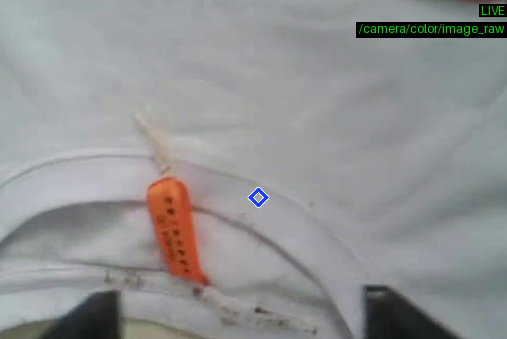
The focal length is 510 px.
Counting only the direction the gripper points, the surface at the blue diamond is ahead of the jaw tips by 8.9 centimetres.
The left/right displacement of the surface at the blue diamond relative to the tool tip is 0.8 centimetres right.
